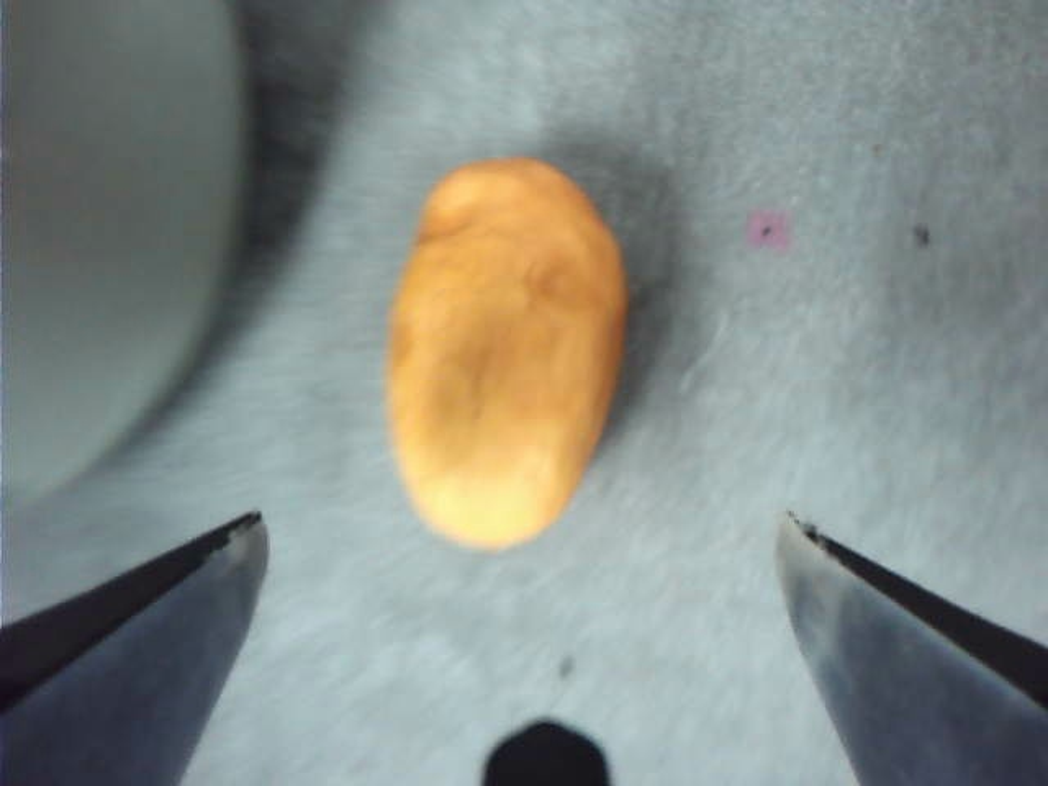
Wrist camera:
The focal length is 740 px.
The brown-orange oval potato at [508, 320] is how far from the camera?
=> About 6.5 inches.
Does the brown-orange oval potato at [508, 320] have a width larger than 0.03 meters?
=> yes
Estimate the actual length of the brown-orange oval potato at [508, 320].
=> Probably 3.7 inches.
